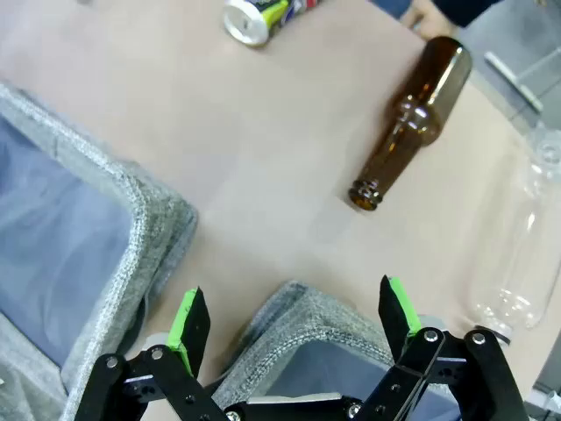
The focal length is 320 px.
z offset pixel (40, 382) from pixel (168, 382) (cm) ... 11.6
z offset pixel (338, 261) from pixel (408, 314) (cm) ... 15.0
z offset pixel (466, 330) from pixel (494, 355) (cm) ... 18.8
